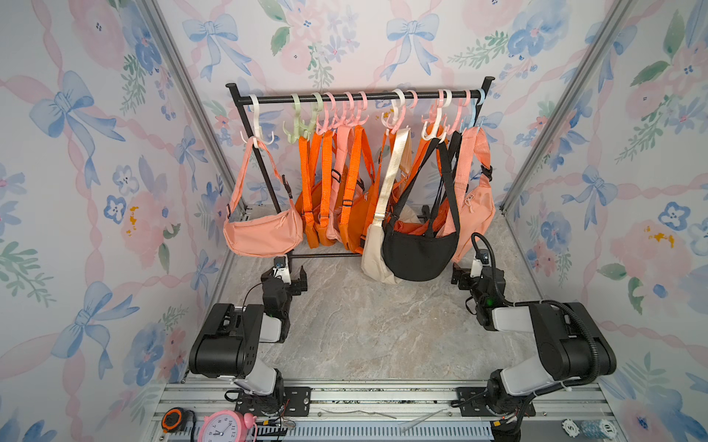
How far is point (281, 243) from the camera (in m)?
0.936
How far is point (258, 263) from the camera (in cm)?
104.9
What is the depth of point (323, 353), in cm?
84.4
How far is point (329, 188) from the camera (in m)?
0.803
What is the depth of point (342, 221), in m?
0.861
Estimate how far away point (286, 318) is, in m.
0.747
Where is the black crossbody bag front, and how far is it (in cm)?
(407, 256), 96.5 cm
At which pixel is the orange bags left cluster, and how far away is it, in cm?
(337, 202), 87.2 cm
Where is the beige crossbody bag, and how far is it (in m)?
(373, 264), 0.918 m
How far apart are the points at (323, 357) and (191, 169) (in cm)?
74.5
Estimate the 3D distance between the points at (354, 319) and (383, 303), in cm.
11.7
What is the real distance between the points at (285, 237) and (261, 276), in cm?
15.5
